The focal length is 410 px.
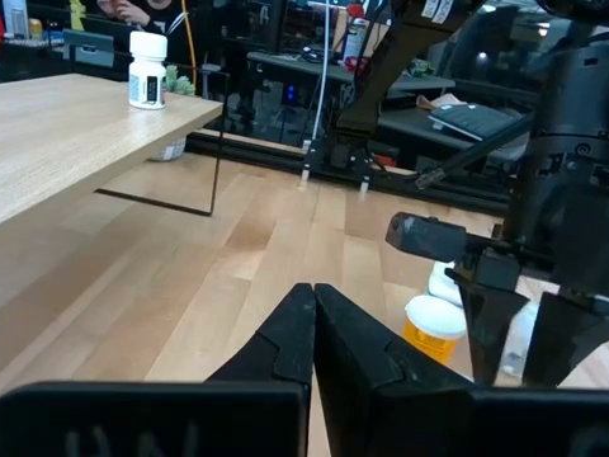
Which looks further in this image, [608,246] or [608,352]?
[608,352]

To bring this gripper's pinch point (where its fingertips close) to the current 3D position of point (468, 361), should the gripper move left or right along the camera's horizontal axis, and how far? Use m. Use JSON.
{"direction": "right", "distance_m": 0.150}

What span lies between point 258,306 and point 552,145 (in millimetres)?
285

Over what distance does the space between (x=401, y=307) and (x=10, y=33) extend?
2.335 meters

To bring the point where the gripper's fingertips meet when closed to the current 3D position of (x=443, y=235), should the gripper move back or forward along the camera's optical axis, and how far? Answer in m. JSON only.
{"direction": "forward", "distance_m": 0.138}

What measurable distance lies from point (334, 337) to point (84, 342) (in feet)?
1.061

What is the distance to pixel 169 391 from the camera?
34 millimetres

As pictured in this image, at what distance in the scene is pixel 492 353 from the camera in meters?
0.260

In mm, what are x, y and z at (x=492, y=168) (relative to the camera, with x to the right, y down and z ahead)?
(392, -126, 886)

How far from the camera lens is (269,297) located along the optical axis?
0.428m

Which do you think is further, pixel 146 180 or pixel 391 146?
pixel 391 146

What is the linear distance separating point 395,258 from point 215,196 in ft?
0.925

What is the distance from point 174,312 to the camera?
15.02 inches

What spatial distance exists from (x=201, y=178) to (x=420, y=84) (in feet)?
2.828

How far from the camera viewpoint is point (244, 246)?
510mm

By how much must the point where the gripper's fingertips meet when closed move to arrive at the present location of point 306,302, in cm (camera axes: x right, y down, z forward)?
(-0.2, -0.4, -2.0)

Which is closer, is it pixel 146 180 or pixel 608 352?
pixel 608 352

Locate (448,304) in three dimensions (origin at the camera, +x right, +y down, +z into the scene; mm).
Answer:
(114, 60, 335)

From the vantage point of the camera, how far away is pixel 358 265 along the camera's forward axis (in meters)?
0.520

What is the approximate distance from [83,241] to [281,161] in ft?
1.347

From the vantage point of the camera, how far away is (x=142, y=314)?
371mm

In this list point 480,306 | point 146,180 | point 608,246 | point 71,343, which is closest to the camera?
point 608,246

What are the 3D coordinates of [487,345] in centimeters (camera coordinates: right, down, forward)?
(11.1, 7.2, 25.7)

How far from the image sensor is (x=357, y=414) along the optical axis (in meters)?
0.066

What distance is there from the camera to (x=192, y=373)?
0.321m

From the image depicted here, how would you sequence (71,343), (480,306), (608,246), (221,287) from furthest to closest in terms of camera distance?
(221,287) > (71,343) > (480,306) > (608,246)

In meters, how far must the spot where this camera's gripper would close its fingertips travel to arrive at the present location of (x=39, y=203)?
0.168
